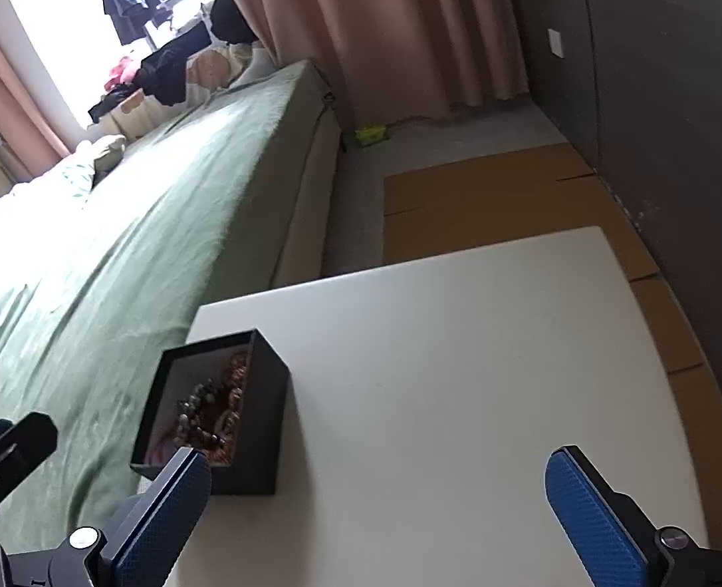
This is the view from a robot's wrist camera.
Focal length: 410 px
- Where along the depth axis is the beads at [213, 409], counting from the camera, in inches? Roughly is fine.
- 12 in
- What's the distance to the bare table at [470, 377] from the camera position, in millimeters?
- 285 mm
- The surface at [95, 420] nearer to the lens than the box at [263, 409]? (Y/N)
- N
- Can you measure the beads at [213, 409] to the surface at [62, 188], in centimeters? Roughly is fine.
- 147 cm
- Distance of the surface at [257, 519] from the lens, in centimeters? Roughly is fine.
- 26 cm
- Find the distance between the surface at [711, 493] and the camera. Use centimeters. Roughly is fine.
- 43 cm
